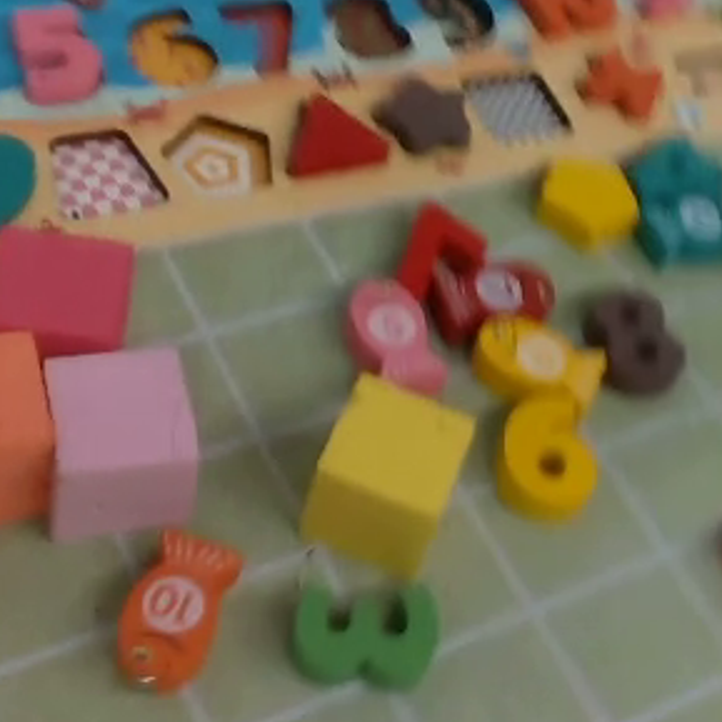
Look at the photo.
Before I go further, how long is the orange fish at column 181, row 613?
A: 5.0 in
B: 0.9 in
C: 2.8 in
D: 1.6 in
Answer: D: 1.6 in
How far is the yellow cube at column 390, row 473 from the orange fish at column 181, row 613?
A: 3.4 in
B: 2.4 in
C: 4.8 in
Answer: B: 2.4 in
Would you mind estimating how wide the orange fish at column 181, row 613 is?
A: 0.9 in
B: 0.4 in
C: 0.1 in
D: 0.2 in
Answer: A: 0.9 in
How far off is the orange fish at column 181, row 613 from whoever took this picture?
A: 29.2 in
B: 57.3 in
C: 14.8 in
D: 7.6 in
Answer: C: 14.8 in
